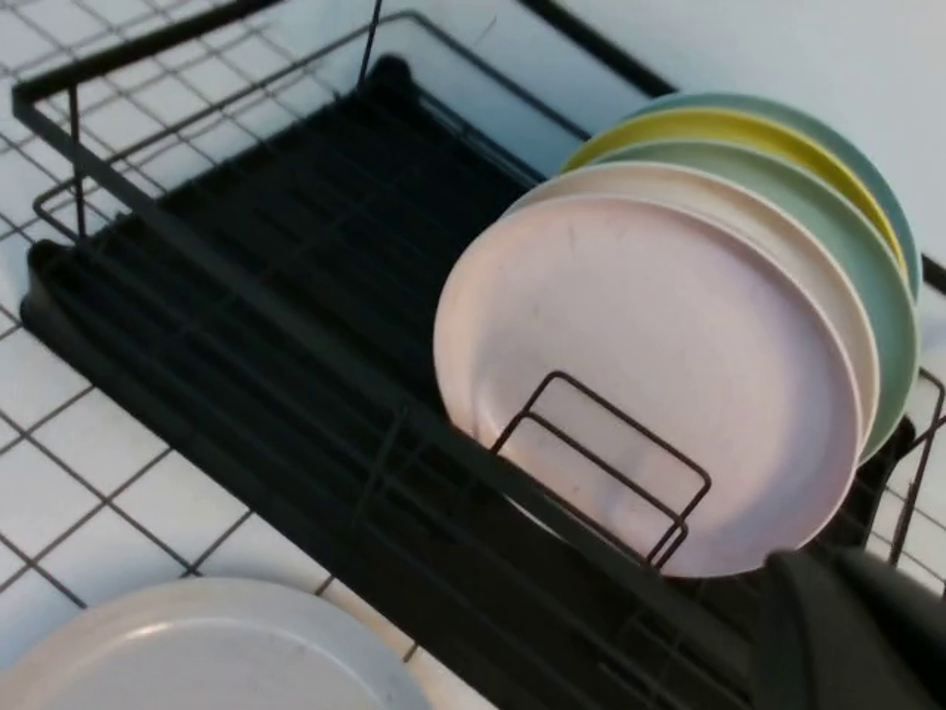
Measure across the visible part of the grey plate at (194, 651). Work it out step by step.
True span ≈ 14.2 cm
Opposite edges: (39, 643), (382, 643)
Apparent span = 382 - 39 = 343 px
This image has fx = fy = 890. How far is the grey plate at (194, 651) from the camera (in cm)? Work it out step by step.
Distance = focal length · true span / apparent span = 890 · 14.2 / 343 = 36.8 cm
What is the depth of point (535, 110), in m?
0.630
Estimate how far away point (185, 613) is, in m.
0.387
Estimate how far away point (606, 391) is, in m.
0.389
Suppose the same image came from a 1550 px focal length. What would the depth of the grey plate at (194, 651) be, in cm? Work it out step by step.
Distance = focal length · true span / apparent span = 1550 · 14.2 / 343 = 64.2 cm
